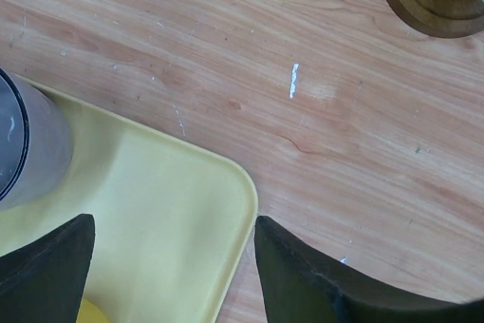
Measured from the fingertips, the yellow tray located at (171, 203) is 12.2 cm away.
